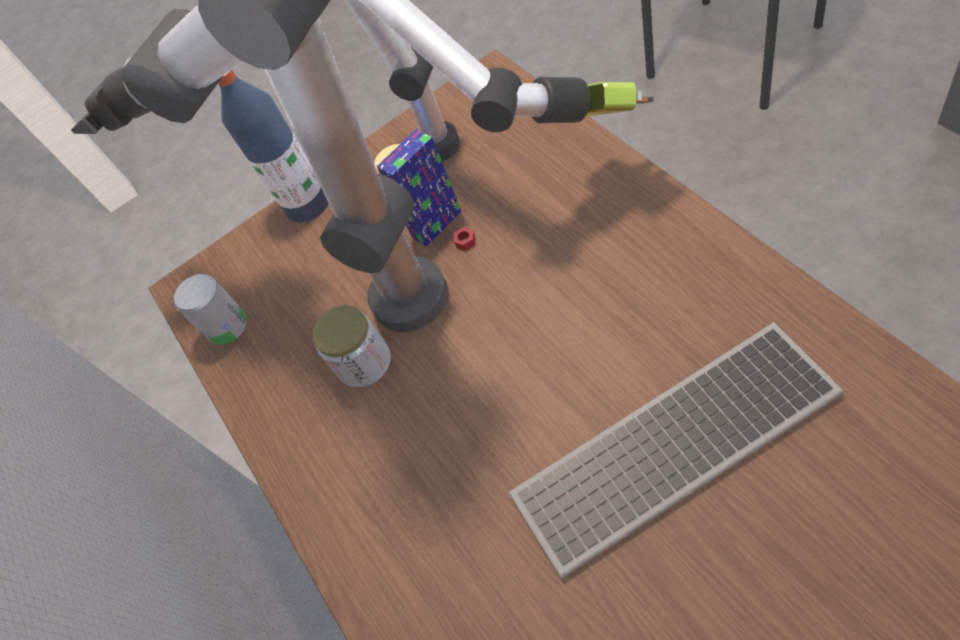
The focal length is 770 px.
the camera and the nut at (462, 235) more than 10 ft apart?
nope
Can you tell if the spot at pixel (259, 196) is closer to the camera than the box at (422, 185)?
nope
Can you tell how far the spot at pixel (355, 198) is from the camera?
3.2 ft
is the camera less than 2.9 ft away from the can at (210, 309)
nope
